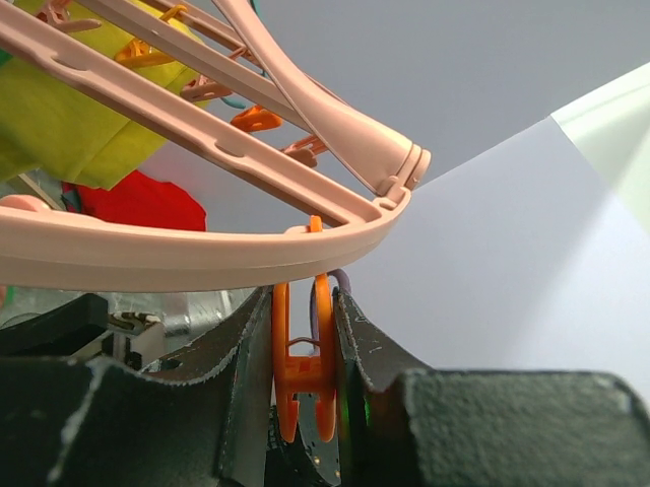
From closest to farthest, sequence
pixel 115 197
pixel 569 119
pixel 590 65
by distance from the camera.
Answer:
pixel 115 197, pixel 590 65, pixel 569 119

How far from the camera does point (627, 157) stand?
90.5 centimetres

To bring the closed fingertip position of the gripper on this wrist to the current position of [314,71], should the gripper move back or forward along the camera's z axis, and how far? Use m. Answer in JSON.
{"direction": "forward", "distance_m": 0.577}

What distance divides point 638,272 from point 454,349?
39.7cm

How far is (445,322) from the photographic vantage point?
0.92 meters

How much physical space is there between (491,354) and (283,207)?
0.59 meters

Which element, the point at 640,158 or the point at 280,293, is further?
the point at 640,158

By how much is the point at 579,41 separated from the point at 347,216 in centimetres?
93.7

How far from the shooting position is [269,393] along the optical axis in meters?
0.12

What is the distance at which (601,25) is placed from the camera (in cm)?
79.4

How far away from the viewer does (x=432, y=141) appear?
3.128 ft

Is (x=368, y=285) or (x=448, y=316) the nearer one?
(x=448, y=316)

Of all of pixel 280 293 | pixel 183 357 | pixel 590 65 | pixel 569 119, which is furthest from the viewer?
pixel 569 119

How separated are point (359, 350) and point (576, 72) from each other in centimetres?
105.7

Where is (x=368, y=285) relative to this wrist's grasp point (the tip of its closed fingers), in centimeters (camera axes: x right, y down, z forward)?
(12.4, 8.7, 90.9)

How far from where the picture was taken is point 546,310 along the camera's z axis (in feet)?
2.74

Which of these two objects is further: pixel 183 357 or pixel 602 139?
pixel 602 139

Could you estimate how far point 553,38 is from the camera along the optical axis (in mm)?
794

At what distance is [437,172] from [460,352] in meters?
0.47

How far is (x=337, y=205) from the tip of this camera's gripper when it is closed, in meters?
0.04

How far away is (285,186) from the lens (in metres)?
0.15

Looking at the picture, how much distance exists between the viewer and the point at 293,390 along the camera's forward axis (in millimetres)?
123

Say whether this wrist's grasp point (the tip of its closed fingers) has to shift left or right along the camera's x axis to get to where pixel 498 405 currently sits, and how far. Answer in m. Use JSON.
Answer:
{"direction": "right", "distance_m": 0.020}

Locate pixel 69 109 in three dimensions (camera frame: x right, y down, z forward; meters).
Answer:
(-0.251, -0.135, 0.388)

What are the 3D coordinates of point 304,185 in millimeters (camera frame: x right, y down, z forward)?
(-7, -23, 153)

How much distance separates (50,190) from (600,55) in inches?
44.06

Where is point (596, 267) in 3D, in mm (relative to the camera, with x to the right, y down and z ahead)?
(574, 45, 827)
